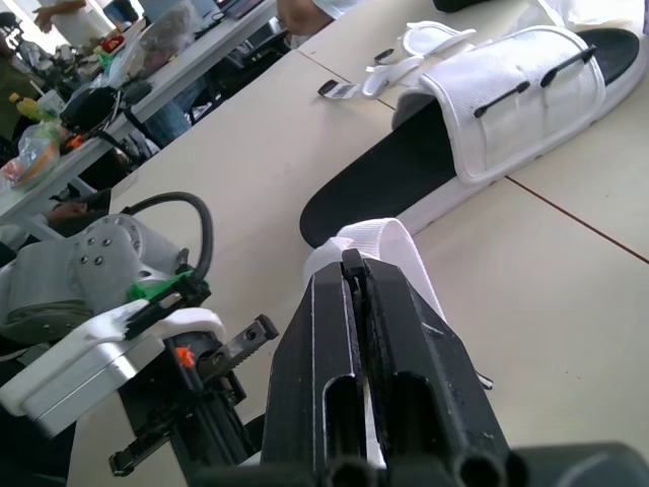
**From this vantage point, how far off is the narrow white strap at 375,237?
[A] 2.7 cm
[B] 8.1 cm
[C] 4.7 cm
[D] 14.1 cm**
[D] 14.1 cm

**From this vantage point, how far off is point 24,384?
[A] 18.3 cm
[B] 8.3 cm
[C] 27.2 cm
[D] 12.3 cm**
[D] 12.3 cm

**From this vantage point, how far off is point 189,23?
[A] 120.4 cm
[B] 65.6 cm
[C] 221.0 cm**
[A] 120.4 cm

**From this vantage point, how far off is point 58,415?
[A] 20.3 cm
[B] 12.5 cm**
[B] 12.5 cm

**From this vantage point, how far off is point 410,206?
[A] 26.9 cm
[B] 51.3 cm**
[A] 26.9 cm

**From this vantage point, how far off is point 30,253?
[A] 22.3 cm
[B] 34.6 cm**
[A] 22.3 cm

